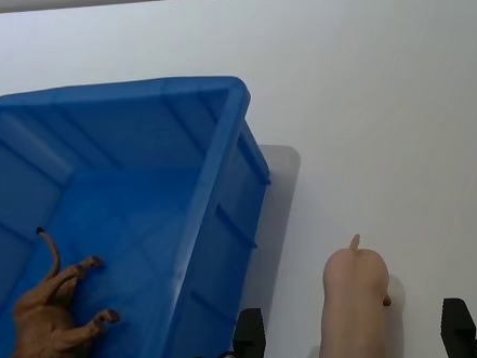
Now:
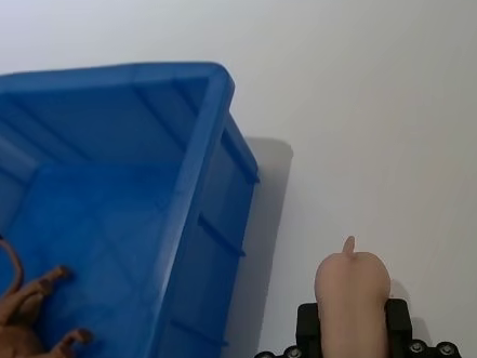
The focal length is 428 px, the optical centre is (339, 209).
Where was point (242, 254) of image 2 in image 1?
[254, 246]
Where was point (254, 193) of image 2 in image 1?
[266, 193]
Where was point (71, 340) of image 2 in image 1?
[102, 318]
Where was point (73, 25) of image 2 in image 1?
[106, 49]
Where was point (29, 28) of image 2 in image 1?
[68, 52]
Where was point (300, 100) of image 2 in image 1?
[308, 112]
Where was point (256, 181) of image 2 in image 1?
[268, 182]
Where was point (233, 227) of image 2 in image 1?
[246, 221]
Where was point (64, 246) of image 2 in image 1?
[95, 240]
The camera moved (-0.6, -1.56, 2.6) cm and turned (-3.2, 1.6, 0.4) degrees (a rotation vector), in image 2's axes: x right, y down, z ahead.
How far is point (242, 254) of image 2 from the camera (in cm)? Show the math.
In image 1: (254, 246)
Lens distortion: small
Without the rotation = (254, 246) rotated by (3.2, -1.6, -0.4) degrees = (242, 223)
Shift in y = 223 - 254 = -31 px
Pixels from centre = 223 - 209 = 14 px
Depth = (focal length × move down - pixels from centre × move ahead) / shift = (428 × (-1.56) - 14 × 2.6) / (-31) = (-667.68 - 36.4) / (-31) = -704.08 / (-31) = 22.7 cm
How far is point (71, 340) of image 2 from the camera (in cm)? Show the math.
In image 1: (102, 318)
Lens distortion: small
Without the rotation = (102, 318) rotated by (3.2, -1.6, -0.4) degrees = (90, 296)
Shift in y = 296 - 340 = -44 px
Pixels from centre = 296 - 209 = 87 px
Depth = (focal length × move down - pixels from centre × move ahead) / shift = (428 × (-1.56) - 87 × 2.6) / (-44) = (-667.68 - 226.2) / (-44) = -893.88 / (-44) = 20.3 cm
